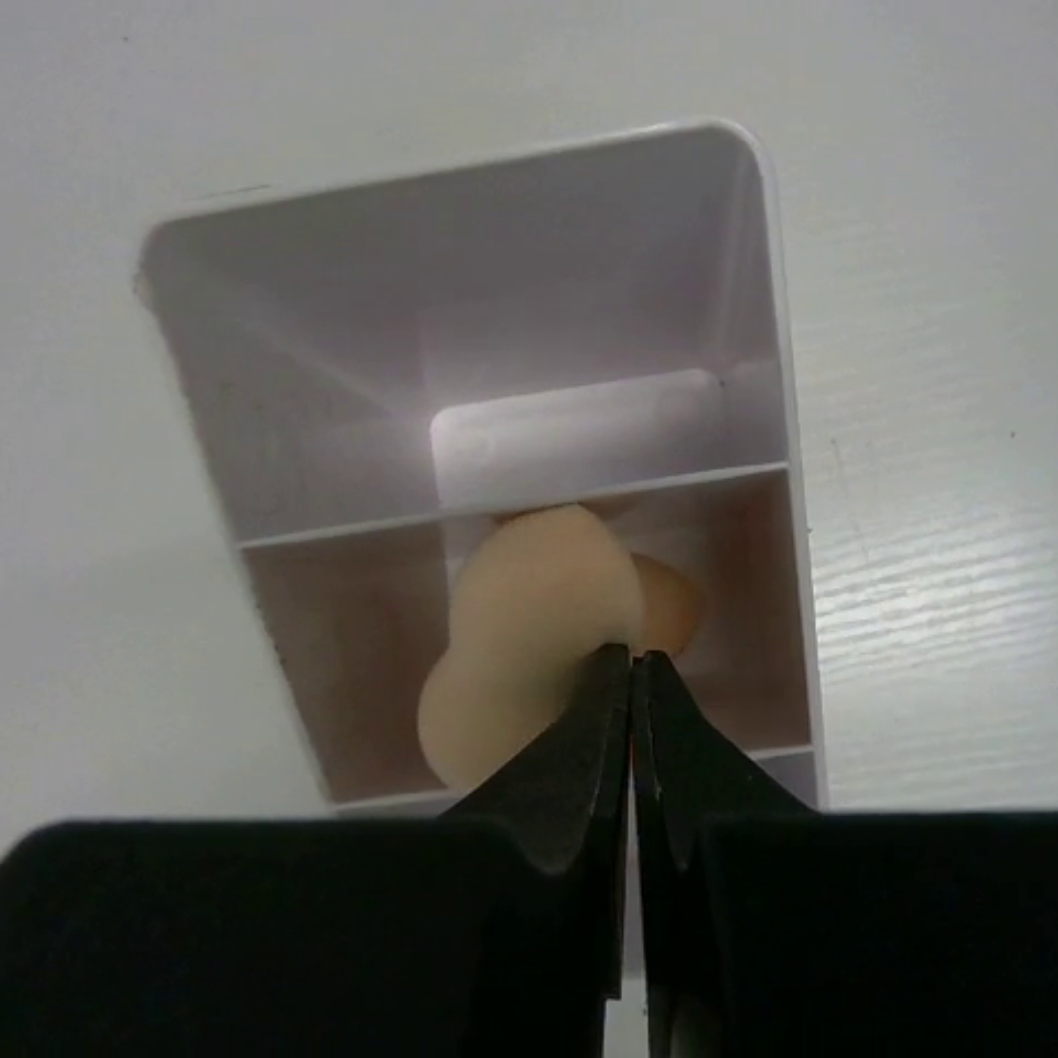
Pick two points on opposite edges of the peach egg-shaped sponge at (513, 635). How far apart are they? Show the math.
Physical span ~ 4.6 cm
Endpoints: (419, 723), (617, 540)
Span in the image = sqrt((617 - 419)**2 + (723 - 540)**2) = 270 px
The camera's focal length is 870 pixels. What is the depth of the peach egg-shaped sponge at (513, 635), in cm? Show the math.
Distance = focal length * physical span / span in the image = 870 * 4.6 / 270 = 14.8 cm
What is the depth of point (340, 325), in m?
0.18
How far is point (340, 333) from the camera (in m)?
0.18
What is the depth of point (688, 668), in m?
0.24
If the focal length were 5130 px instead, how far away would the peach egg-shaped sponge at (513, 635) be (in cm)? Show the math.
Distance = focal length * physical span / span in the image = 5130 * 4.6 / 270 = 87.4 cm
